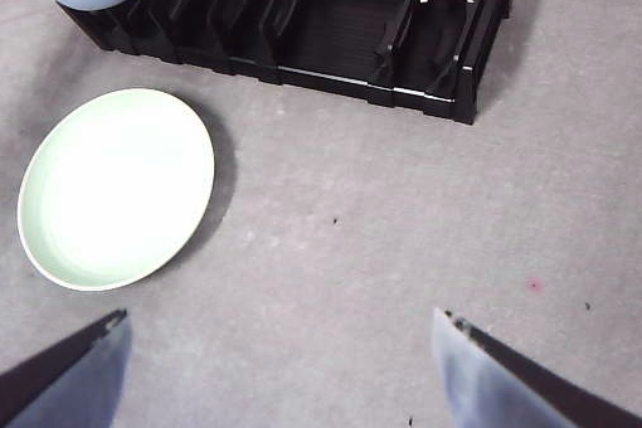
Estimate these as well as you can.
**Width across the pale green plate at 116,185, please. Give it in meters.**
0.201 meters

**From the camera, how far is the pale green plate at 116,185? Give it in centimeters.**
55.3 centimeters

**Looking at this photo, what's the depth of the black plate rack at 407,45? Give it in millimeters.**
504 millimeters

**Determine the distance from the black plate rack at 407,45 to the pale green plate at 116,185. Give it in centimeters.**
30.3 centimeters

